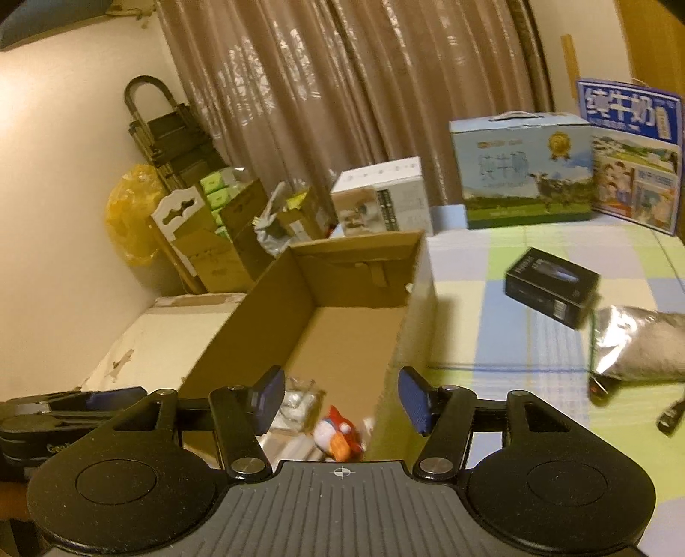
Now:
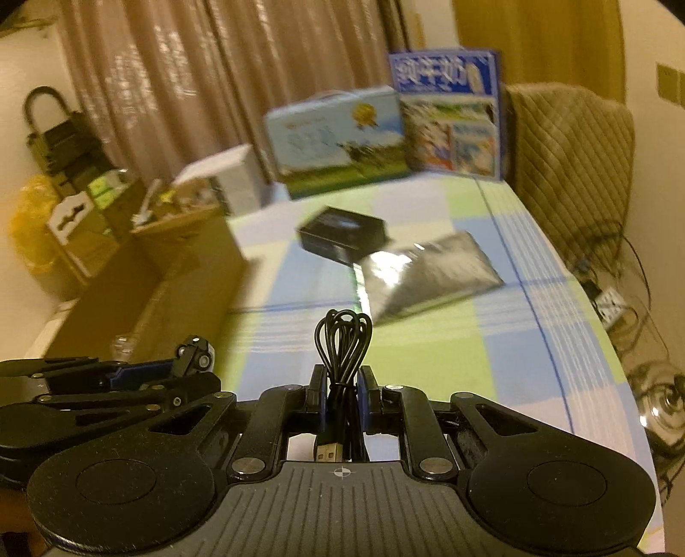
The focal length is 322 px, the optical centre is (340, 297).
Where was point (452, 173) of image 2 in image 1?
[630, 221]
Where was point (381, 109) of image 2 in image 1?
[575, 141]
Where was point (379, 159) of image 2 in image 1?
[566, 196]
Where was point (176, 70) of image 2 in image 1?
[299, 69]
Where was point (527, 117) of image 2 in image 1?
out of view
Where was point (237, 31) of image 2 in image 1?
[365, 34]
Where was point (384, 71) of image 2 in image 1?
[523, 91]
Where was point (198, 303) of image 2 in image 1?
[414, 362]
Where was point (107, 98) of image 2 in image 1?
[218, 93]
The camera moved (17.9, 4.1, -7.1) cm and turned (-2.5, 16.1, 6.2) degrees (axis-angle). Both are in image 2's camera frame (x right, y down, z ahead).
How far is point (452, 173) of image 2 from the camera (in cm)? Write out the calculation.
Same point in image 1: (630, 221)
Lens distortion: too large to triangulate
Depth ≈ 64.5 cm
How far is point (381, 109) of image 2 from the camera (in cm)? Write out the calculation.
Same point in image 1: (575, 141)
Lens distortion: too large to triangulate
Depth ≈ 56.2 cm
